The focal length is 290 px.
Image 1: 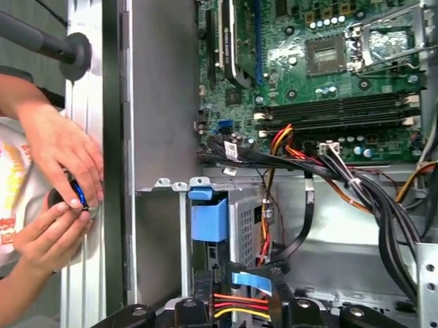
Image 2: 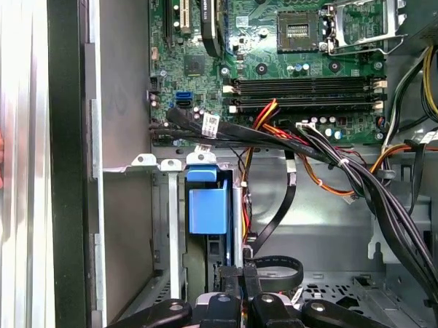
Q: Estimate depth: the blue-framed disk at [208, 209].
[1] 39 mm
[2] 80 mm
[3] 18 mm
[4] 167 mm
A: [4] 167 mm
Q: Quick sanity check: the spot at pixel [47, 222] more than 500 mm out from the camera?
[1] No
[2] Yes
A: [1] No
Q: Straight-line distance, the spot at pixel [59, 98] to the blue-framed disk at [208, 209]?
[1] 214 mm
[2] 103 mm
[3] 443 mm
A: [2] 103 mm
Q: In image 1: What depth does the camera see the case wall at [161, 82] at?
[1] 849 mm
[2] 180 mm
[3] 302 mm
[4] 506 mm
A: [3] 302 mm
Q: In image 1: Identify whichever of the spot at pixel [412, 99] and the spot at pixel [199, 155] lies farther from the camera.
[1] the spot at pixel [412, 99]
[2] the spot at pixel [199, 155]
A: [2] the spot at pixel [199, 155]
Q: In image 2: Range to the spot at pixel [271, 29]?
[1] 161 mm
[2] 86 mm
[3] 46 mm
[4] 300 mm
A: [4] 300 mm
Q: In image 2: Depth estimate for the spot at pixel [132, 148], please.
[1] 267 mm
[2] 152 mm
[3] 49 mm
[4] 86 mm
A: [1] 267 mm
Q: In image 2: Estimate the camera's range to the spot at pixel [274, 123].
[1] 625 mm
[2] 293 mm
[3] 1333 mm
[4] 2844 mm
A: [2] 293 mm
